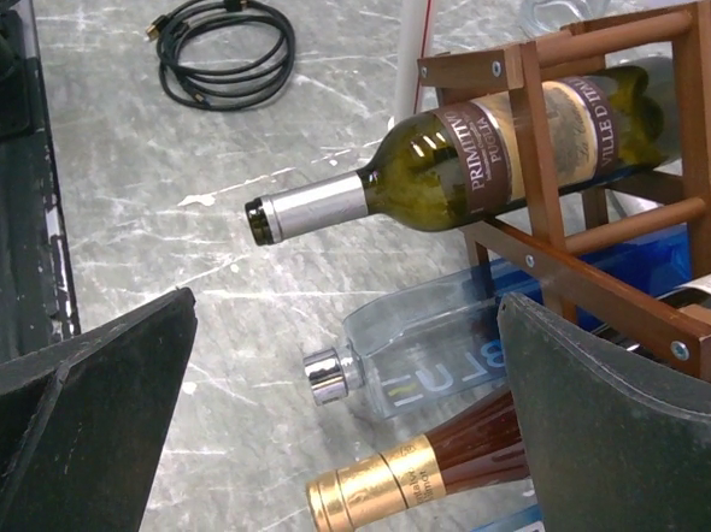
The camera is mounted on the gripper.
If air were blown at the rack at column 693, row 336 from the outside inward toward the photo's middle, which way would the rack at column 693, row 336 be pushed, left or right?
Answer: left
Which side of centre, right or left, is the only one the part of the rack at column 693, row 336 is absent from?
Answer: left
